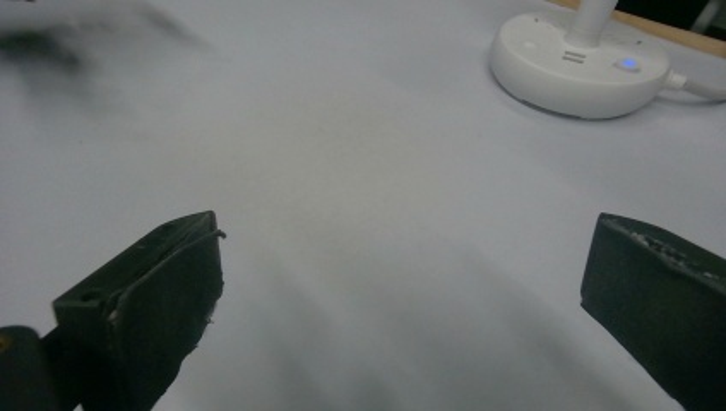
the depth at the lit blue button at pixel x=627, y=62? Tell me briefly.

24.1 cm or so.

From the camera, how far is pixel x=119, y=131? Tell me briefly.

Somewhere near 23.8 cm.

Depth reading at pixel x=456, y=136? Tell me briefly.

Roughly 23.9 cm from the viewpoint.

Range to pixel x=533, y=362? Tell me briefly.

It's roughly 14.5 cm from the lens.

